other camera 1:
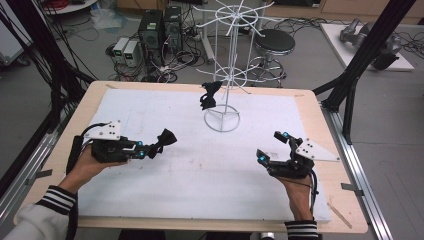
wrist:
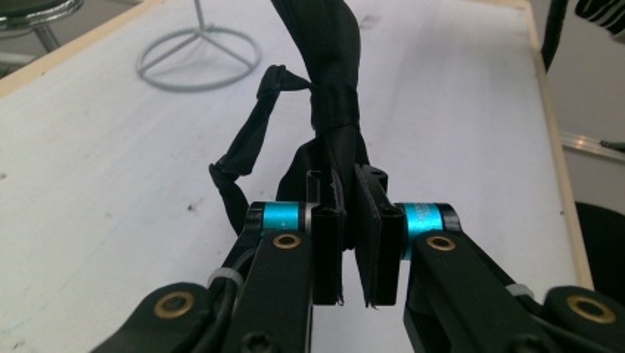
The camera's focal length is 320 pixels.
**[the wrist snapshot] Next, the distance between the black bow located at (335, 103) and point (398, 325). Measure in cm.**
14.5 cm

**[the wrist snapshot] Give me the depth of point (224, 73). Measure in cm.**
34.8 cm

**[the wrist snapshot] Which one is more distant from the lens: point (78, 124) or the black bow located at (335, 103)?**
point (78, 124)

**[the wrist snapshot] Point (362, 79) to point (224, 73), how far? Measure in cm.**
15.0 cm

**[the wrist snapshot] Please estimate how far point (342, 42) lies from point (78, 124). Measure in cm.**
29.2 cm

